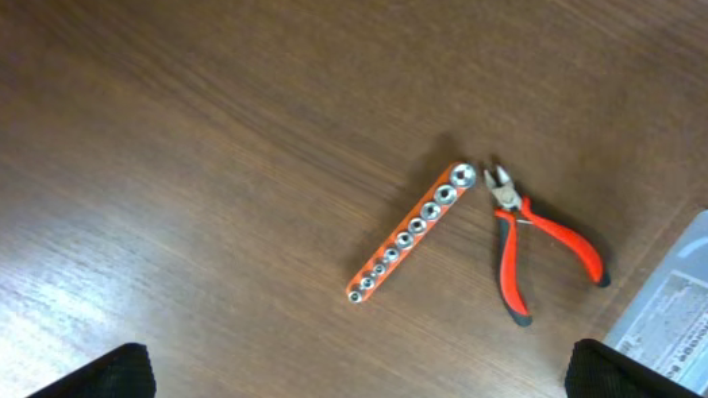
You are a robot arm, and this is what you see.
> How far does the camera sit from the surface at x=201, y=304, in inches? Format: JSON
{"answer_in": 13.0}
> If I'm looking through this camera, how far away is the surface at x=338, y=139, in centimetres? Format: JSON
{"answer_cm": 30.7}
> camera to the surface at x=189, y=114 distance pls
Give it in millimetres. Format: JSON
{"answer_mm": 318}
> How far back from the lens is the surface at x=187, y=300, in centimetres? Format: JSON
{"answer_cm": 33.1}
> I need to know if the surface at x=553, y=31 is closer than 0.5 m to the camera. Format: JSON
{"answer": true}
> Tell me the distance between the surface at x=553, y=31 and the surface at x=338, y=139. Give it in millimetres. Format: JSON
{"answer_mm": 158}
